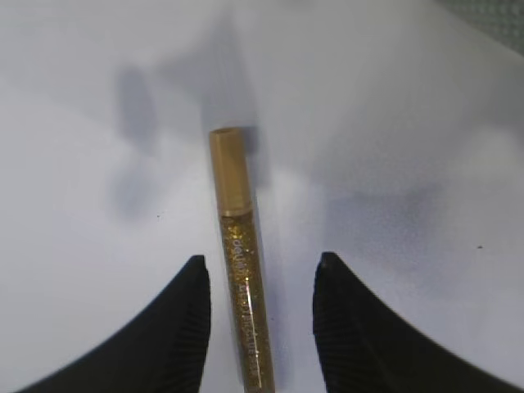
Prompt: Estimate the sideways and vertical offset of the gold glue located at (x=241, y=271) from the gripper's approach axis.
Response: left: 0.007 metres, down: 0.026 metres

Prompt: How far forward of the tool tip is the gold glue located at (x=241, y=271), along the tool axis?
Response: 0.032 metres

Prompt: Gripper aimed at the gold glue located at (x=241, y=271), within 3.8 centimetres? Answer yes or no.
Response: yes

